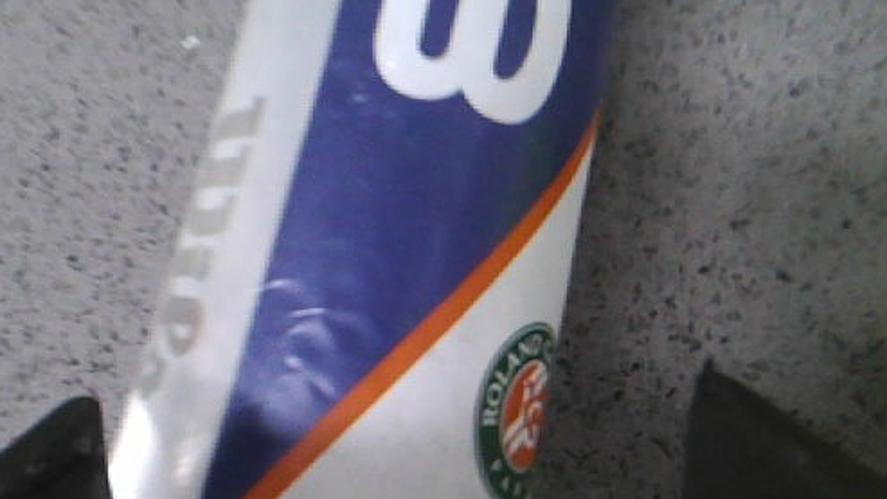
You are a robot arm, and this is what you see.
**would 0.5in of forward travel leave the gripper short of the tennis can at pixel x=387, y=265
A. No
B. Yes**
B. Yes

